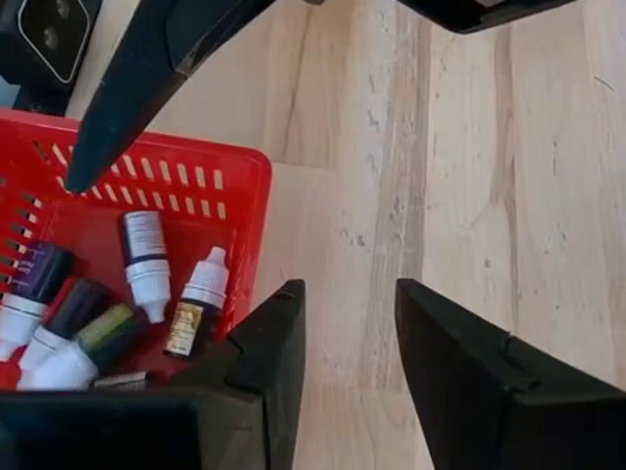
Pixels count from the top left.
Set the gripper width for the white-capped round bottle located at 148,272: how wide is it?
17 mm
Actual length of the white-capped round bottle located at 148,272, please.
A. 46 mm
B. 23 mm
A
